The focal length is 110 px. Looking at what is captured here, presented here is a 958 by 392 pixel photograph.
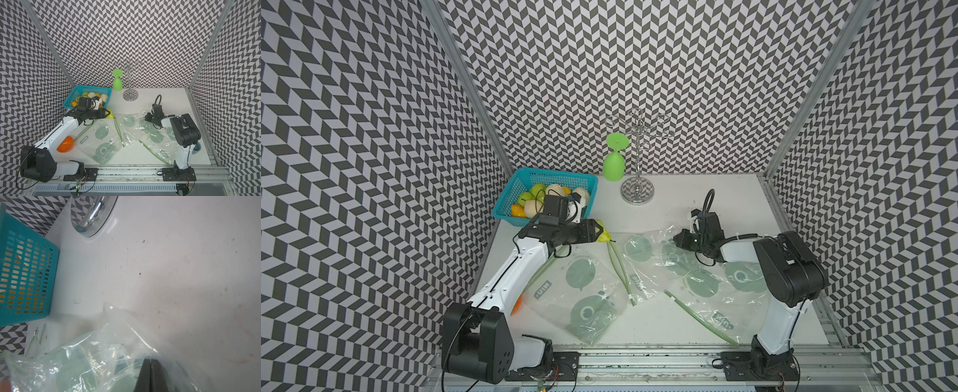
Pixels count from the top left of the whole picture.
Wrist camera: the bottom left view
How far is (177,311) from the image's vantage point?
0.291 ft

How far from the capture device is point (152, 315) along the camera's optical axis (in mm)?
104

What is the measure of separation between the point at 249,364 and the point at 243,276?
0.050 meters

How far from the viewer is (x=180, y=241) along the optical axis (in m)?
0.096

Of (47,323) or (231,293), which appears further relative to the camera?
(47,323)

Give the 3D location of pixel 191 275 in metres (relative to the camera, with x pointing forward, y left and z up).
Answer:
(0.085, -0.051, 0.014)

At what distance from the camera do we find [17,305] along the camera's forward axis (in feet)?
0.917

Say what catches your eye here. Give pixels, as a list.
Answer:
- crumpled clear zip-top bag [84,362]

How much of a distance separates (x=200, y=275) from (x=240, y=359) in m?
0.056

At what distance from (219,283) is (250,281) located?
0.016 meters

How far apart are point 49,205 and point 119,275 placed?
16.46 inches

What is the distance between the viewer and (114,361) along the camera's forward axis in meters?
0.123

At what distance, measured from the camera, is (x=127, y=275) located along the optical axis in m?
0.135

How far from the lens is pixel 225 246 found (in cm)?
7.3

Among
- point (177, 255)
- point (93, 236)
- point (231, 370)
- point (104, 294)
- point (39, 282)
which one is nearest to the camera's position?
point (231, 370)

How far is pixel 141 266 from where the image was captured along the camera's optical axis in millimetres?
123

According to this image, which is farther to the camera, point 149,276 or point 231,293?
point 149,276

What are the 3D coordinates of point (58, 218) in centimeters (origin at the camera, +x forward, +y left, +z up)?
(38.4, 22.8, 22.6)
